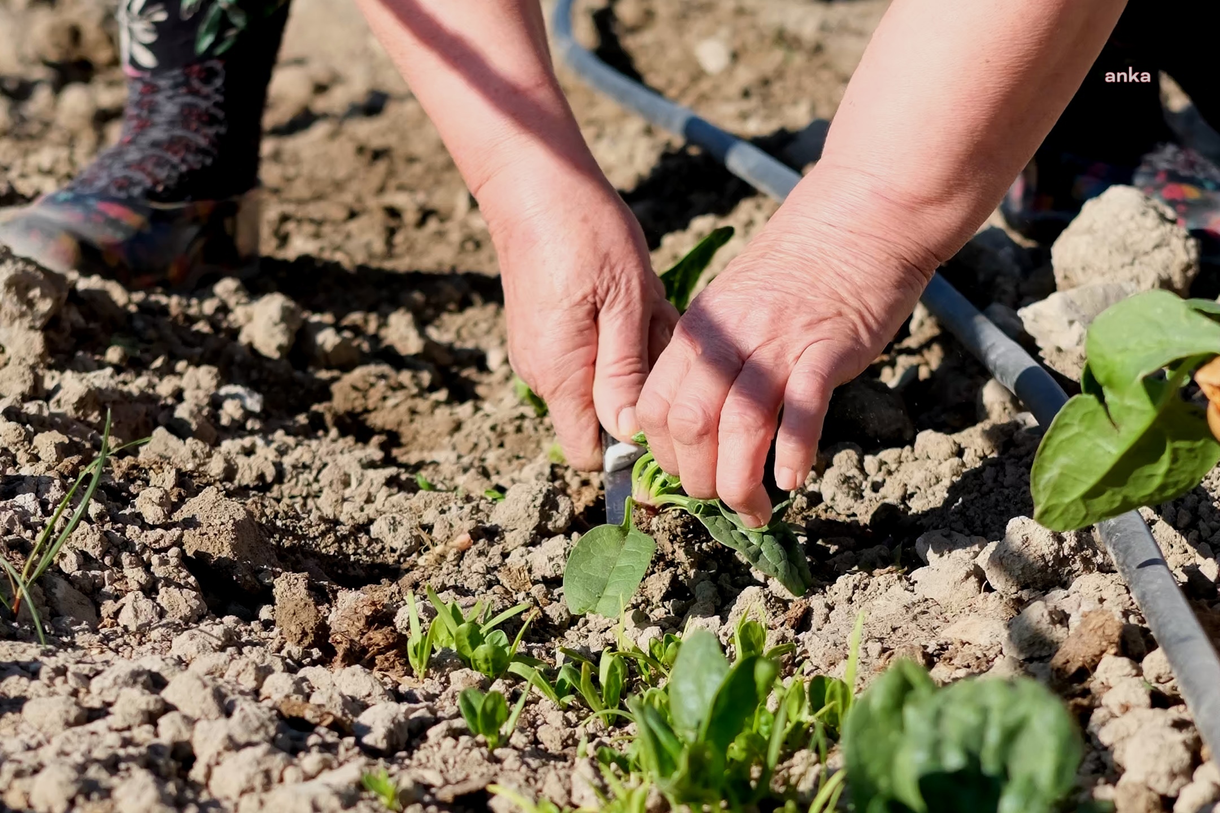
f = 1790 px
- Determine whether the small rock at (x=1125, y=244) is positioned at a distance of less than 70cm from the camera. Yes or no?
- no
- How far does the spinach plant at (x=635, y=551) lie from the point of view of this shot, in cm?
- 88.7cm
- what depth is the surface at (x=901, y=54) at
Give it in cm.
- 85.5cm
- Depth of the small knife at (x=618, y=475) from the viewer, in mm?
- 960mm
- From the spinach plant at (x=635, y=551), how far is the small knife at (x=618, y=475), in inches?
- 3.2in
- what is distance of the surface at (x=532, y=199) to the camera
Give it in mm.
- 966mm
